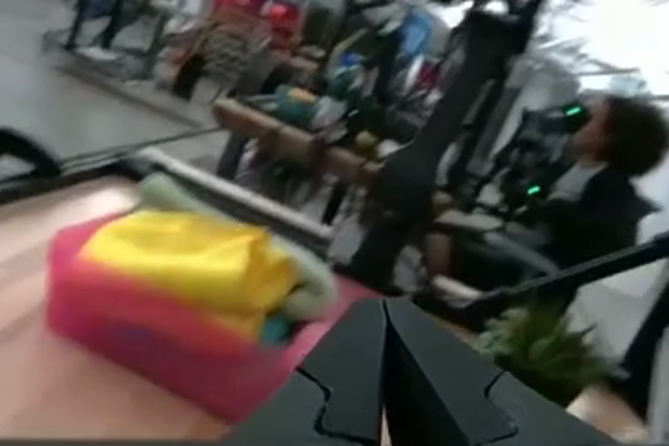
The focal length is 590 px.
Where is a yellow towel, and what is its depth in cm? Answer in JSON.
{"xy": [206, 257], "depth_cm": 41.1}
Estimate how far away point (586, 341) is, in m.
0.548
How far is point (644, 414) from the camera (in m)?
0.717
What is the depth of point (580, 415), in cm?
64.4
